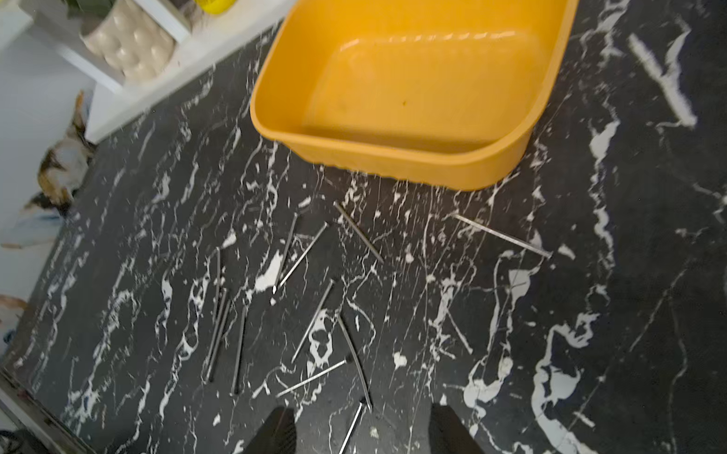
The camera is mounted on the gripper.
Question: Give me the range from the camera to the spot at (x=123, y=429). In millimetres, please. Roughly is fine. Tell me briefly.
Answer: It's 323 millimeters away.

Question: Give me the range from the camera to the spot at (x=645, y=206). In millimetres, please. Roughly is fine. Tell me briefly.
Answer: It's 200 millimeters away.

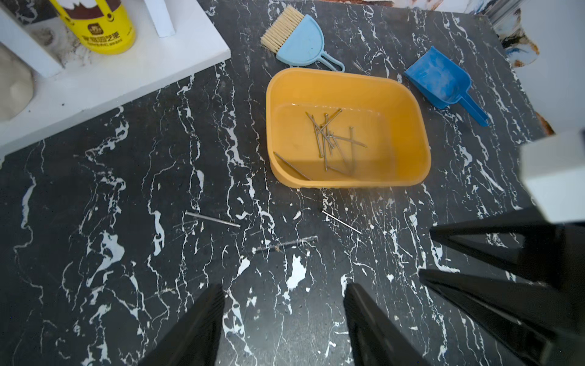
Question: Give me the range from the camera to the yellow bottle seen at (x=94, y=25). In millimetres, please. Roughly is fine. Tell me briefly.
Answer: It's 250 millimeters away.

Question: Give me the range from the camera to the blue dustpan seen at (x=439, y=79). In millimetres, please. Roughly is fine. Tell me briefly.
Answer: It's 440 millimeters away.

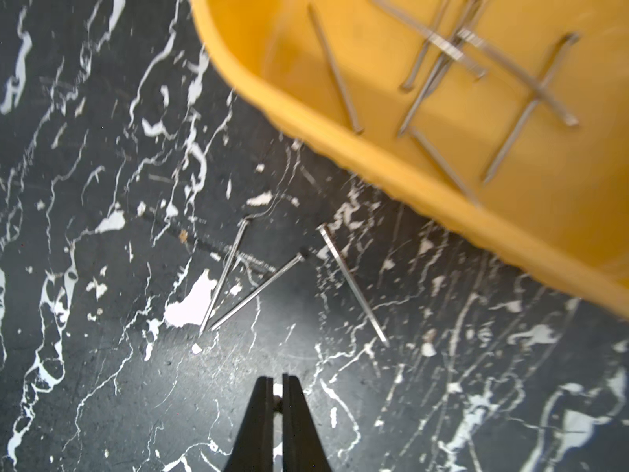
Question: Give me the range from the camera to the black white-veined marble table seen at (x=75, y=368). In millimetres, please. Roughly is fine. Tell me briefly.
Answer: It's 157 millimeters away.

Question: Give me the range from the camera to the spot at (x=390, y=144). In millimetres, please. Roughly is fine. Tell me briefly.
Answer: It's 154 millimeters away.

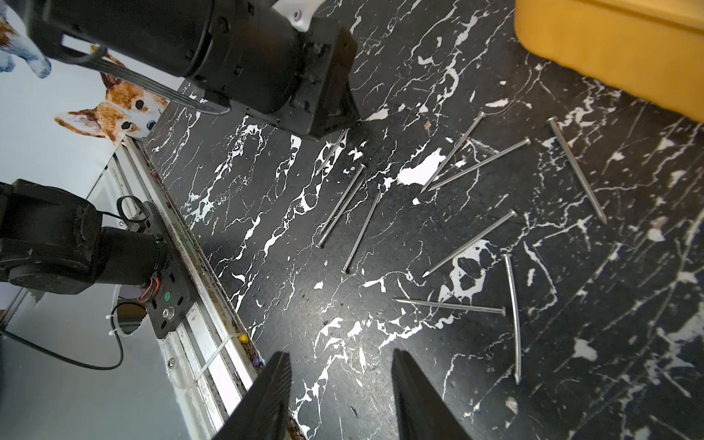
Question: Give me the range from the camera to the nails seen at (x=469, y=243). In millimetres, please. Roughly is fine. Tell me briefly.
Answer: It's 180 millimeters away.

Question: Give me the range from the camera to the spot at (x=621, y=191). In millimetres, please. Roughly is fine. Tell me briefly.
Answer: It's 153 millimeters away.

